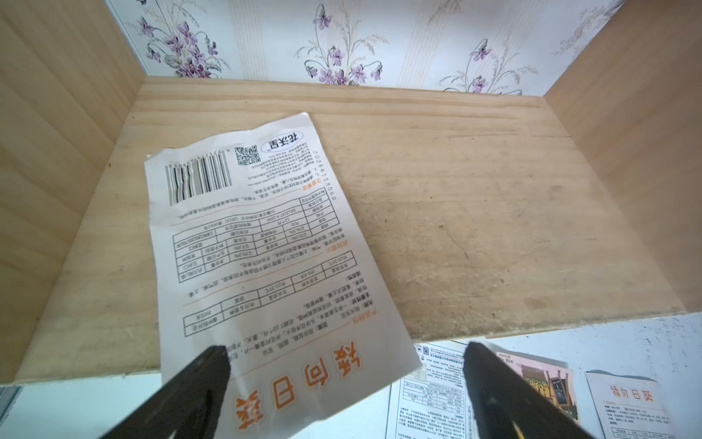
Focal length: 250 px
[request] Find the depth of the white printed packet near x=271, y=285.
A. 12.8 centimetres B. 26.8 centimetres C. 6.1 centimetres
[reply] A
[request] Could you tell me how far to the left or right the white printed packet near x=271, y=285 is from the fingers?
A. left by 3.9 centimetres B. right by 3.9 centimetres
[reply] A
